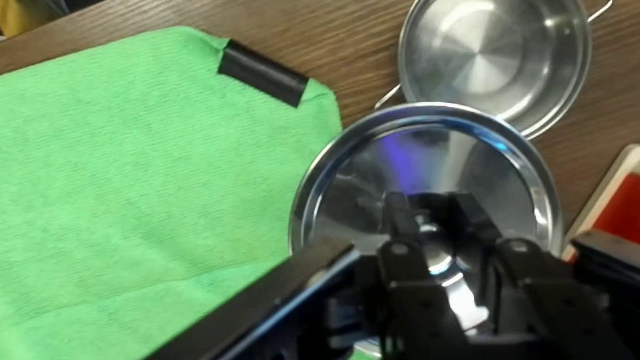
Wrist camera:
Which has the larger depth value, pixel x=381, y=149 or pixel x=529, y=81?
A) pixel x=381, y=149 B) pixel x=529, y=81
B
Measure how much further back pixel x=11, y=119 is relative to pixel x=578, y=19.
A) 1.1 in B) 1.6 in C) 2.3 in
C
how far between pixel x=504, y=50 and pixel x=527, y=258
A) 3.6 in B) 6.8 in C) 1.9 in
B
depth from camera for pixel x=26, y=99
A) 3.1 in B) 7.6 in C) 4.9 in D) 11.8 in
D
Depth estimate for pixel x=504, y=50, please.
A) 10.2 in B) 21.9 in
A
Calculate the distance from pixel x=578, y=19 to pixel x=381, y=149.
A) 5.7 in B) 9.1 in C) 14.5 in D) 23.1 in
A
